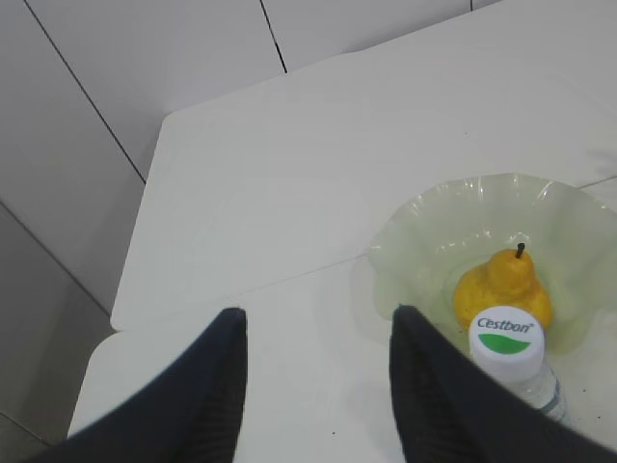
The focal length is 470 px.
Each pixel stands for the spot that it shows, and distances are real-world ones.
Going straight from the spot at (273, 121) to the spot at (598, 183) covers 20.7 inches.
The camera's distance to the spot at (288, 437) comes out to 15.7 inches.
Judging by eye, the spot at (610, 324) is 15.4 inches from the camera.
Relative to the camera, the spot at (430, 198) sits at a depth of 19.4 inches.
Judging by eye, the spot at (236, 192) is 28.0 inches from the camera.
